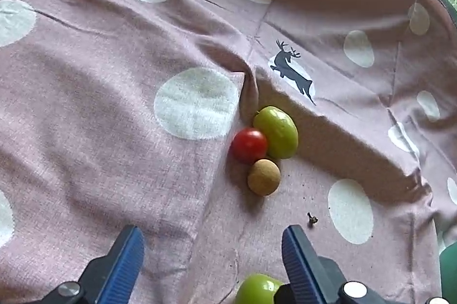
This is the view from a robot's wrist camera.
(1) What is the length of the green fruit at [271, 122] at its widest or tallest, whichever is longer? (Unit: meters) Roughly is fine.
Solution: 0.05 m
